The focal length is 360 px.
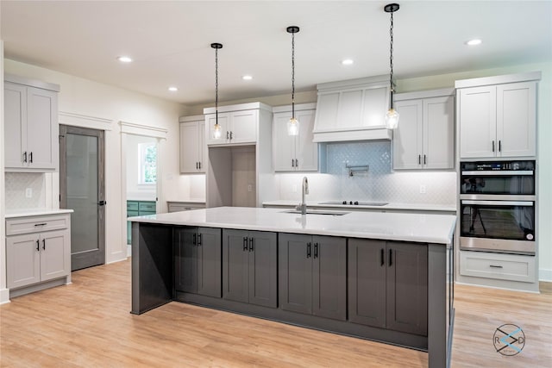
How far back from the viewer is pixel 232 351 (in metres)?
2.68

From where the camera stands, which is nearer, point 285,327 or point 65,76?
point 285,327

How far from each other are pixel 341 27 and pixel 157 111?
399 cm

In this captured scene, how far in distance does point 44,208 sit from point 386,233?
4316mm

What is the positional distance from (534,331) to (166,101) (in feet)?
20.0

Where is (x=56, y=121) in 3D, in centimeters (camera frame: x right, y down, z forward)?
(-268, -77, 446)

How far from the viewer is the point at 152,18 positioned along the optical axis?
3316 mm

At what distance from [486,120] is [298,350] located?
3.48 metres

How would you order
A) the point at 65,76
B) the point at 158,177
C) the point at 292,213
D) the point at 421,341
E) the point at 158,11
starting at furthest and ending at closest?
1. the point at 158,177
2. the point at 65,76
3. the point at 292,213
4. the point at 158,11
5. the point at 421,341

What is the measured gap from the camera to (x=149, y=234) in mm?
3549

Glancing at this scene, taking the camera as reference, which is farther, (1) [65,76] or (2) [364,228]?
(1) [65,76]

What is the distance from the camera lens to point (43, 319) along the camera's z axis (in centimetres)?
332

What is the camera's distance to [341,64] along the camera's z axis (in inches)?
181

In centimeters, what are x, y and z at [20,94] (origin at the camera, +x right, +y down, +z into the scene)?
(-288, -101, 411)

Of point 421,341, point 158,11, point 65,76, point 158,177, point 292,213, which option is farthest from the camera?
point 158,177

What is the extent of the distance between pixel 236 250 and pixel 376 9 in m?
2.44

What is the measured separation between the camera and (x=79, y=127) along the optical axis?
16.9 feet

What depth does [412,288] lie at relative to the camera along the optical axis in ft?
8.73

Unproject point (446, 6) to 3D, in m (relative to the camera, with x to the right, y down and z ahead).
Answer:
(1.43, -1.49, 3.07)

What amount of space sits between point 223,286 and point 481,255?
309cm

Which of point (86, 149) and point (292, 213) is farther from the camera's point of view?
point (86, 149)

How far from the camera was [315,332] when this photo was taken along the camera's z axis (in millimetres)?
3000

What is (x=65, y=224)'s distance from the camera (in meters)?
4.44
